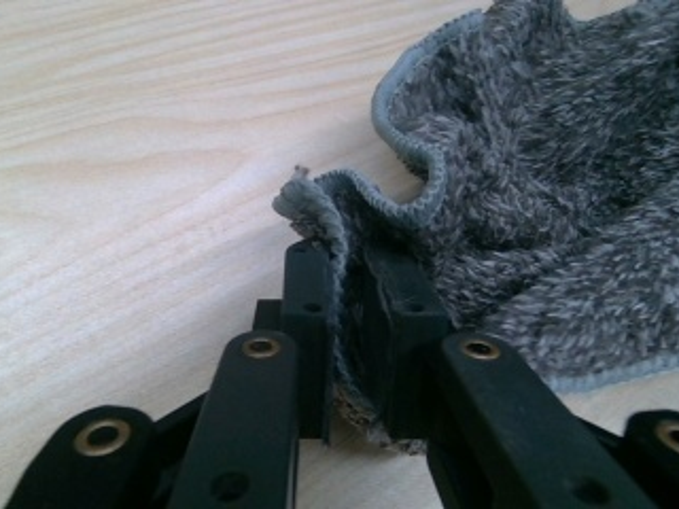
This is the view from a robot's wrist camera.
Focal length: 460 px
the spot at [291, 340]–the spot at [155, 406] distance (centimeters):
5.2
the spot at [607, 68] / the spot at [332, 117] distance (centimeters):
9.3
the spot at [155, 406] distance from viewpoint (centimeters):
10.5
the spot at [291, 340] range from camera (centimeters):
7.4
the spot at [302, 81] depth estimate (centimeters):
17.5
distance from camera to the spot at [607, 68] (centimeters):
16.0
distance from camera to the spot at [506, 60] (centimeters):
15.3
estimated 3D distance, the spot at [268, 119] to the spot at [506, 60] (centimeters):
8.1
